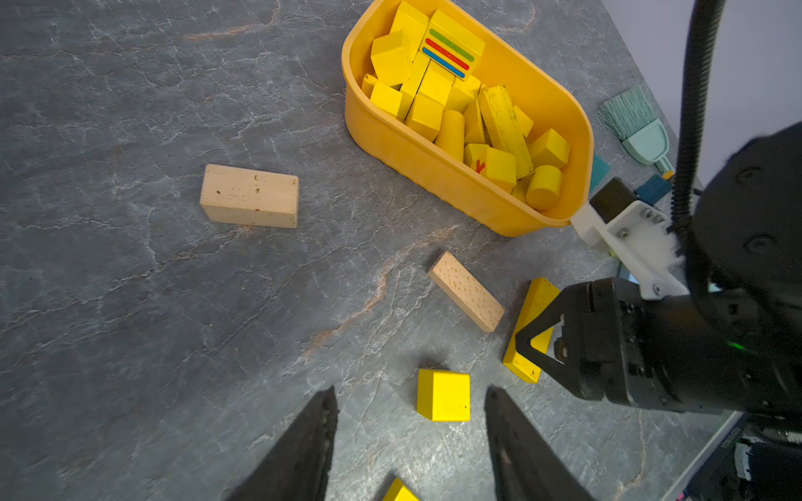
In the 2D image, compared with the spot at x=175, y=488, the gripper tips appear higher.
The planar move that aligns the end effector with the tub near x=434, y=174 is 2.6 cm right and 3.0 cm up.
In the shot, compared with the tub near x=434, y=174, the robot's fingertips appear lower.
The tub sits 24.3 cm from the camera.
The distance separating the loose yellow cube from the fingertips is 12.0 cm.
